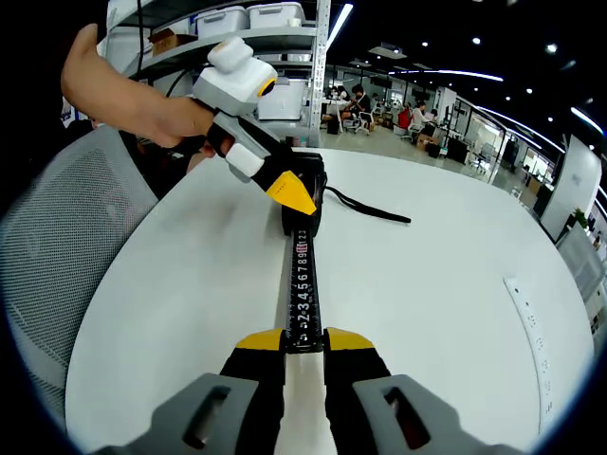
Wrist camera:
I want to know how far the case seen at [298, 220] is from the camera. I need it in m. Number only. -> 0.217
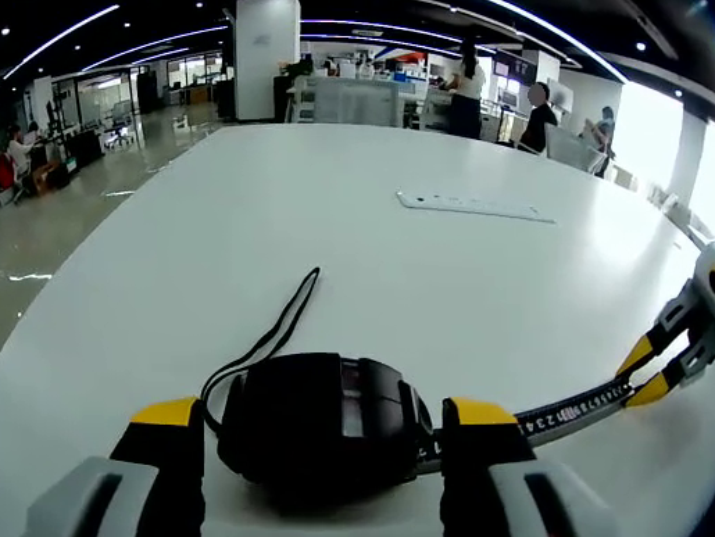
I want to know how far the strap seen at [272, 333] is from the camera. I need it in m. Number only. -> 0.202
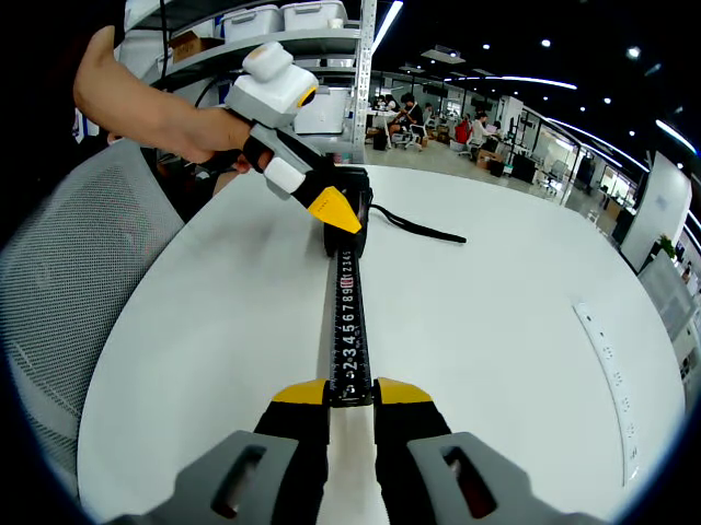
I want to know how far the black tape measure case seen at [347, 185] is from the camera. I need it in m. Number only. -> 0.220
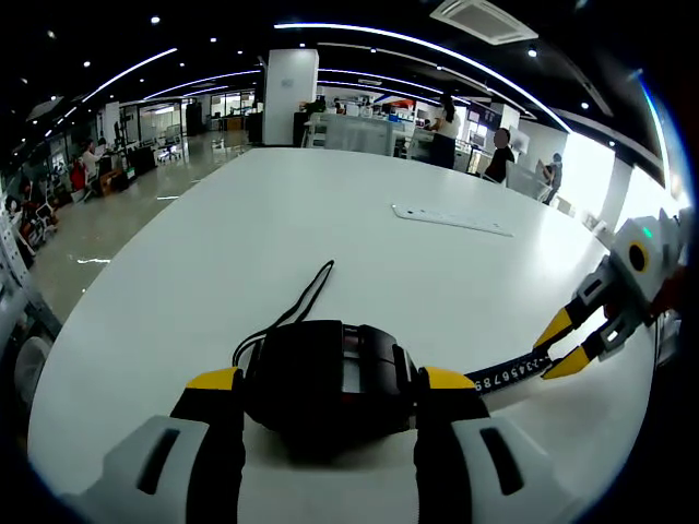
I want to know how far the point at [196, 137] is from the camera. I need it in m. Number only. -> 4.573
